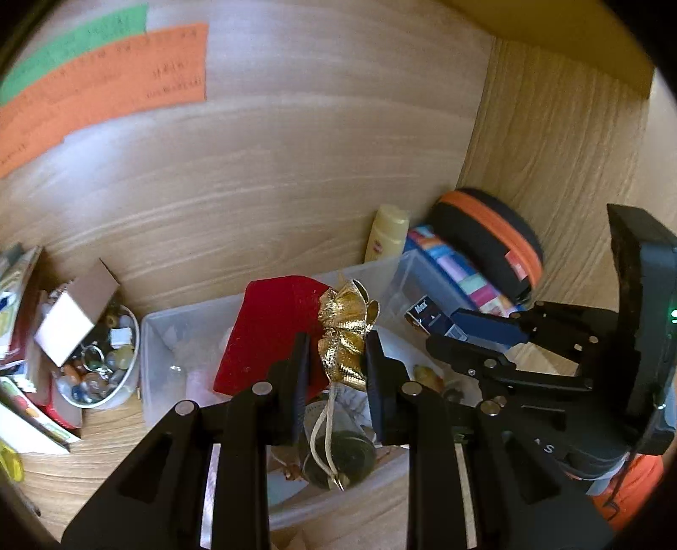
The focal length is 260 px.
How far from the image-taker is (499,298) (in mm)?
240

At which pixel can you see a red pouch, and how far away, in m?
[271,330], 0.136 m

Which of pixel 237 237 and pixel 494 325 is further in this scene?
pixel 237 237

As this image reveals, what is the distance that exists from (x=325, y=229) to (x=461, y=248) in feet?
0.512

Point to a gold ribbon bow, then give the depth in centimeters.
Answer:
(345, 334), 11.8 centimeters

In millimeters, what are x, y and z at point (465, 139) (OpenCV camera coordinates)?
(168, -179, 282)

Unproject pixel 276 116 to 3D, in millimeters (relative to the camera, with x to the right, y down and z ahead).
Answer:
(-48, -124, 173)

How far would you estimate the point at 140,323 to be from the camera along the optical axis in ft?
0.692

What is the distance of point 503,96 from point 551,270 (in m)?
0.220

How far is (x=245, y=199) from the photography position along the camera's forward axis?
0.682 feet

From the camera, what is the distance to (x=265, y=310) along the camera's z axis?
0.469ft

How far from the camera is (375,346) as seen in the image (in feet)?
0.349

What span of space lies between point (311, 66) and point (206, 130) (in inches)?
3.73

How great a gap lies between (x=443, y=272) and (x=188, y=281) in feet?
0.847

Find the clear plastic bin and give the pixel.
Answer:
[157, 339]

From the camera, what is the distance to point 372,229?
0.284 meters

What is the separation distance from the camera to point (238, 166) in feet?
0.608

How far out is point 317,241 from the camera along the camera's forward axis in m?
0.281

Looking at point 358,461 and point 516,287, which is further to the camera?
point 516,287
